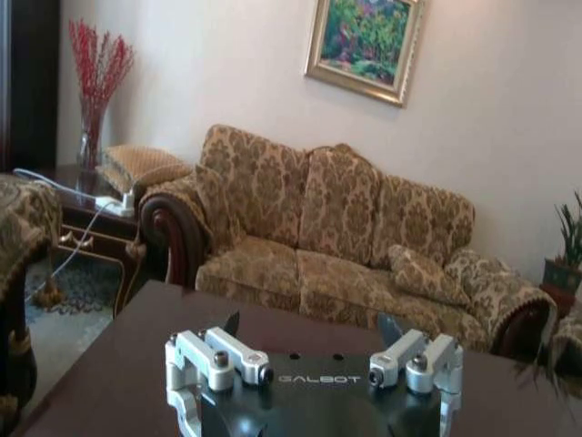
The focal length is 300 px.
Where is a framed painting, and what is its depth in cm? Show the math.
Position in the image: (362, 49)
Edge pixels: (312, 32), (414, 53)
Span in the image = √((414 - 312)² + (53 - 32)²) = 104 px
Actual span ≈ 79.3 cm
Depth = focal length × actual span / span in the image = 300 × 79.3 / 104 = 228.8 cm
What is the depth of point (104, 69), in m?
2.077
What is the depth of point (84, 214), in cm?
151.4
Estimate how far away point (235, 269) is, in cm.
151.4
